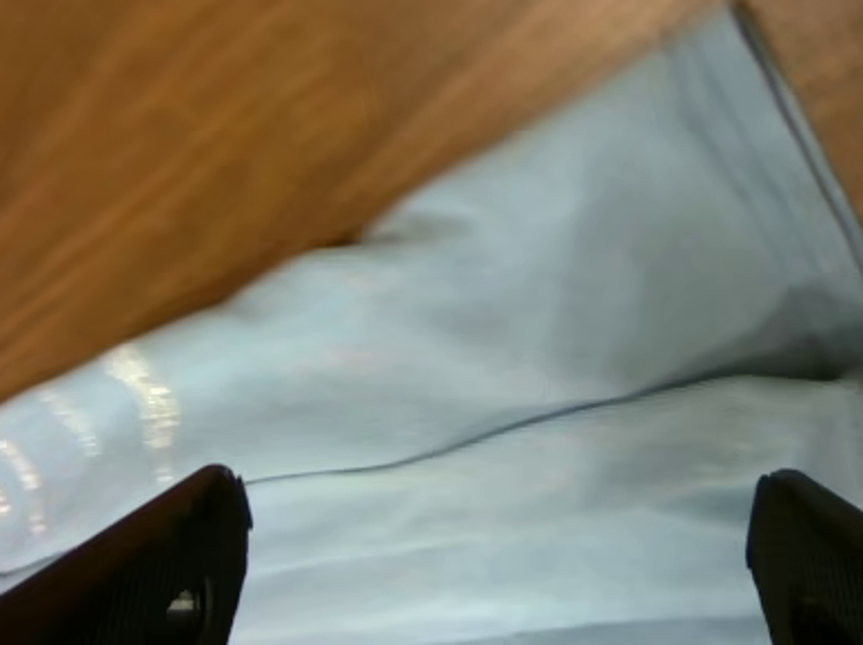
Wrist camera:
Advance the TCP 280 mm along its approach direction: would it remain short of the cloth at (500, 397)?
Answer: no
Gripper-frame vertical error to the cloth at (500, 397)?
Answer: down 66 mm
